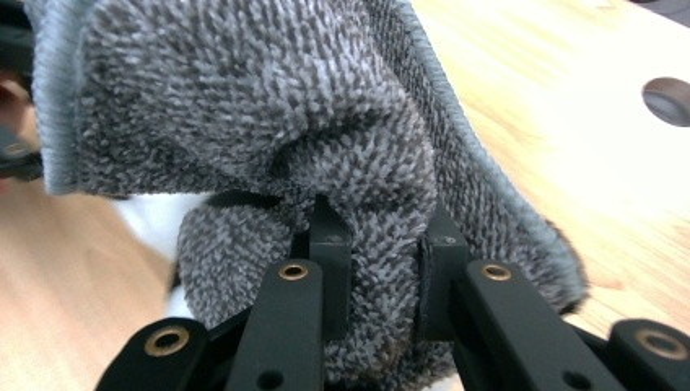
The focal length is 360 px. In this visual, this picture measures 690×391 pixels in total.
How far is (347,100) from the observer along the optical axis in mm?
74

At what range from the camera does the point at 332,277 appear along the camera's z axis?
0.076 m

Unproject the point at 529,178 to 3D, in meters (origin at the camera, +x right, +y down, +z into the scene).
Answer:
(0.132, -0.012, 0.251)

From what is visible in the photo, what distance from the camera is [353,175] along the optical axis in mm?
80

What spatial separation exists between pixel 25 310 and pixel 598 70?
45.4 centimetres

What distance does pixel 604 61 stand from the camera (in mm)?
295

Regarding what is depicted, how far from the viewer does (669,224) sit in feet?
0.770

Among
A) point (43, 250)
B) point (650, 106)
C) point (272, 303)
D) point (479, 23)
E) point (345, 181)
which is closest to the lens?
point (272, 303)

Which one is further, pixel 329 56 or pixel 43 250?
pixel 43 250

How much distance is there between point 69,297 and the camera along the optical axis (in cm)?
22.6

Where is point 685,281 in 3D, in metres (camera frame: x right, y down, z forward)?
(0.213, 0.054, 0.219)

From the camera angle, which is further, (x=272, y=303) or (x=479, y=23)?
(x=479, y=23)

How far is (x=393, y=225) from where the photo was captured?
0.081 meters

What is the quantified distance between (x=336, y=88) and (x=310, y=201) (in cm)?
3.2

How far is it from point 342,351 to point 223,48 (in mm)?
70

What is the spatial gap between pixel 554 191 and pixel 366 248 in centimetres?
21.9

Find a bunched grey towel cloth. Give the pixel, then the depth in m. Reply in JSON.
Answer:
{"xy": [269, 123], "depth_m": 0.075}

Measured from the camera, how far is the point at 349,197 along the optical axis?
3.25 inches
